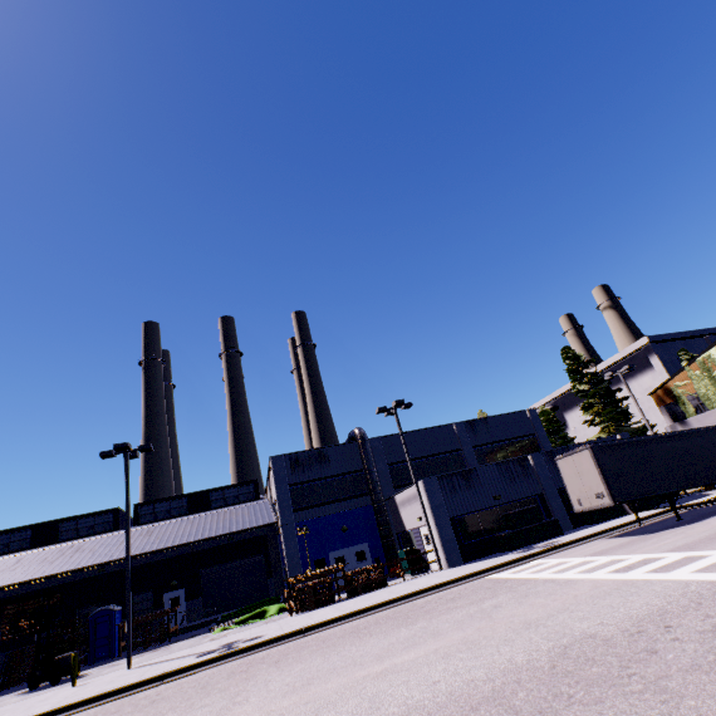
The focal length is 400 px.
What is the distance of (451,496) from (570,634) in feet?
54.8

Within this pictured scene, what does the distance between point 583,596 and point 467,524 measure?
13.9 m

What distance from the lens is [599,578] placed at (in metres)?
11.6

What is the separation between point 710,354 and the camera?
88.5ft

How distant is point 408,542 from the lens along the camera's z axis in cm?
2786

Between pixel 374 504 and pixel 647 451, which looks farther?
pixel 374 504

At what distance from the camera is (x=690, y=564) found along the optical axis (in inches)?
411

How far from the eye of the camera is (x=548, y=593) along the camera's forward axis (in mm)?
11546

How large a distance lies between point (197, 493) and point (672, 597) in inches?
1474

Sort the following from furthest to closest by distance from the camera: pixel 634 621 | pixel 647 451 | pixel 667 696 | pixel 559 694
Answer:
pixel 647 451
pixel 634 621
pixel 559 694
pixel 667 696

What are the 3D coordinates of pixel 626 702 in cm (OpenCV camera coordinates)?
(340, 439, 492)

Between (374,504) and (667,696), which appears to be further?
(374,504)

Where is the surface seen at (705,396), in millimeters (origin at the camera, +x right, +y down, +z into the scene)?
(24135, 2755, 27374)

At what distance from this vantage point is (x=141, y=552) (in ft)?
89.6

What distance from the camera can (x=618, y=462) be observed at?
18.8 metres

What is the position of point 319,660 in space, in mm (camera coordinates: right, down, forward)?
(-1073, 8570, 11160)

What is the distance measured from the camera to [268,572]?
110 ft

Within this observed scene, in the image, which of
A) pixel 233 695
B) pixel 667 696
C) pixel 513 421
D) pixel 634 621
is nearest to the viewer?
pixel 667 696

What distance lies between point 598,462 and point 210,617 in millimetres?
29817

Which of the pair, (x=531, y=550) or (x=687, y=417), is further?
(x=687, y=417)

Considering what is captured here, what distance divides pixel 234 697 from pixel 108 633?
2172cm

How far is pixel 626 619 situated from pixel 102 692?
1636 centimetres

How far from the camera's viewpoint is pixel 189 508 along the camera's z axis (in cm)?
3706
